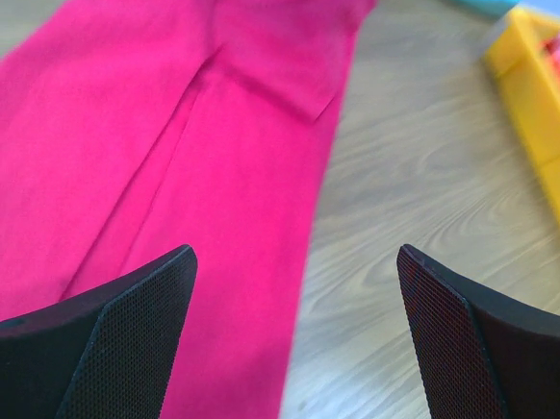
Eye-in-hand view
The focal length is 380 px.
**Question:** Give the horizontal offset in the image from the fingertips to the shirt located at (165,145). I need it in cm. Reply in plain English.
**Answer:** The lateral move that lines the hand up with the shirt located at (165,145) is 8.9 centimetres to the left.

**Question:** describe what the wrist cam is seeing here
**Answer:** A blurry close view of bright pink fabric lying on a grey wood-look surface, with two dark gripper fingers in front and part of a yellow object at the upper right.

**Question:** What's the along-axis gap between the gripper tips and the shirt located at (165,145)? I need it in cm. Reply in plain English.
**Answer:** Along where the gripper points, the separation between its tips and the shirt located at (165,145) is 10.9 centimetres.

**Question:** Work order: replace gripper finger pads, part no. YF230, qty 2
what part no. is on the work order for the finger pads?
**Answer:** YF230

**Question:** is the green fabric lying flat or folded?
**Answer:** The fabric is bright pink, not green; it has folds.

